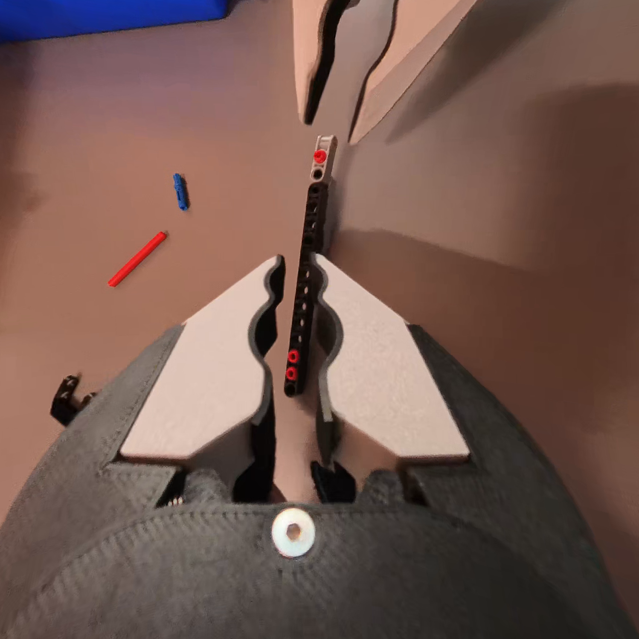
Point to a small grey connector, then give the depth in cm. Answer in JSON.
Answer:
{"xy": [324, 160], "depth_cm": 16.0}

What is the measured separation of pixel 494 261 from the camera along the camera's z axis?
161mm

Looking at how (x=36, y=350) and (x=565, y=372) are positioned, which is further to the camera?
(x=36, y=350)

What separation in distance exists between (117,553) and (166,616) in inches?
0.43

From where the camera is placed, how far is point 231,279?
0.19 meters

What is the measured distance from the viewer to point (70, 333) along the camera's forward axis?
209mm

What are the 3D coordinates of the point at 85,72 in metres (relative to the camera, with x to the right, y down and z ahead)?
(-0.179, -0.190, 0.235)

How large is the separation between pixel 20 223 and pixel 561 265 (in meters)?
0.34

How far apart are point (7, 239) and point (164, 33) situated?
0.618 feet

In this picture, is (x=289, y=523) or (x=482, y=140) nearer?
(x=289, y=523)

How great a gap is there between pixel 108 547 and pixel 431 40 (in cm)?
15.9

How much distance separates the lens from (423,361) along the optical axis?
0.283 feet

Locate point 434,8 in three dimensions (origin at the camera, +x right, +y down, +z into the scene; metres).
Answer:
(0.037, -0.103, 0.108)

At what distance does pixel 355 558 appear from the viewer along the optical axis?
50 mm

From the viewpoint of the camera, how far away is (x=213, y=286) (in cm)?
19.1

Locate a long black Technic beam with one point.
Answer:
(306,284)

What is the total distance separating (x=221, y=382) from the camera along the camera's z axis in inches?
3.05

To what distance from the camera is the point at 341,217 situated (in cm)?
17.9
